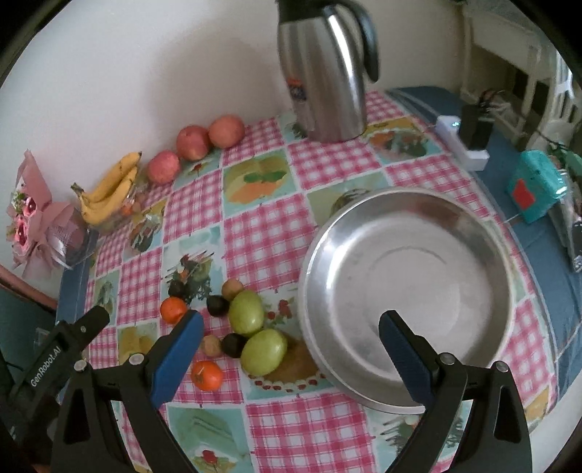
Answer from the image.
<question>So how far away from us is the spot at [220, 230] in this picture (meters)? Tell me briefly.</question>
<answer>Maybe 0.310 metres.</answer>
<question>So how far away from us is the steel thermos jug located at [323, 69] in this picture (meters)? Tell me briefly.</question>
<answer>Maybe 0.228 metres.</answer>
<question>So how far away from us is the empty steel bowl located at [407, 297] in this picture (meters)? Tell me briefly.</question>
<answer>Maybe 0.205 metres.</answer>
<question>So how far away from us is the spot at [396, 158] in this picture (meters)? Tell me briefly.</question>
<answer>Maybe 0.283 metres.</answer>
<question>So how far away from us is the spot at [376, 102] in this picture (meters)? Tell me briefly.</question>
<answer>Maybe 0.364 metres.</answer>
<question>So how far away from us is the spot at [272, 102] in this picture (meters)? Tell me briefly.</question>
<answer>Maybe 0.397 metres.</answer>
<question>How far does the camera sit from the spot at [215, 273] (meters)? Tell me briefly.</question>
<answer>Somewhere near 0.280 metres.</answer>
